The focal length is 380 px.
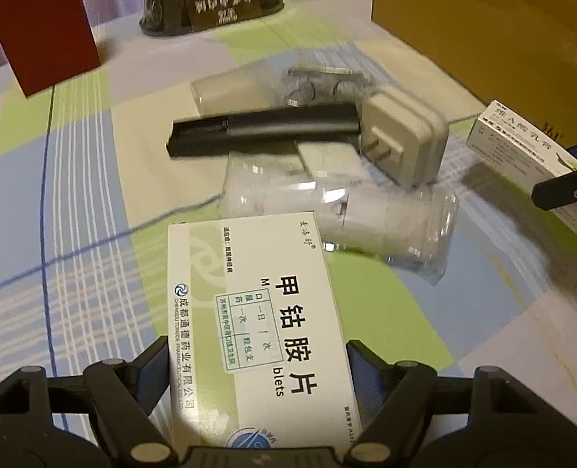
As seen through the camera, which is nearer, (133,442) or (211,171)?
(133,442)

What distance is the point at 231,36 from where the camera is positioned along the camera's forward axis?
42.0cm

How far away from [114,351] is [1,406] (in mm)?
138

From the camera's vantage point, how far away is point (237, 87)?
0.300 m

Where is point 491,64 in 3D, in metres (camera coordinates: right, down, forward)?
(0.206, -0.172, 0.311)

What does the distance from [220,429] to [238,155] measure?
0.215 m

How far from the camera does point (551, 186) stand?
189 mm

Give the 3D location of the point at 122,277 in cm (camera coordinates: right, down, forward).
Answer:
(-10.7, 2.7, 22.4)

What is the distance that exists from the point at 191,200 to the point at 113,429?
0.212 m

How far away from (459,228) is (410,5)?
0.301 m

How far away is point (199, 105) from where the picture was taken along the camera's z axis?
296 mm

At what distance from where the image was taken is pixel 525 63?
0.888 feet

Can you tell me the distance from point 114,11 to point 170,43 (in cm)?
106.2

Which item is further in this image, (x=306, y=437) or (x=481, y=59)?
(x=481, y=59)

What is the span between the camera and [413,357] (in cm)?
19.4

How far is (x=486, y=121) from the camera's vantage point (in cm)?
21.8

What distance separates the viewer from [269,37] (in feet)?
1.361

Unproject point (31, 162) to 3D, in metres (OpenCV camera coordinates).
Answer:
(-0.241, -0.072, 0.292)

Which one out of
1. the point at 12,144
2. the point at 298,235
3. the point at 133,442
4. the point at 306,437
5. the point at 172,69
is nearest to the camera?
the point at 133,442

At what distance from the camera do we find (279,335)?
14.0 centimetres

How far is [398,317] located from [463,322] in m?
0.042

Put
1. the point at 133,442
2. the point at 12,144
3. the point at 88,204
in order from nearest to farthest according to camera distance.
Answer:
the point at 133,442
the point at 88,204
the point at 12,144

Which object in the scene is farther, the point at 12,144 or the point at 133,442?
the point at 12,144
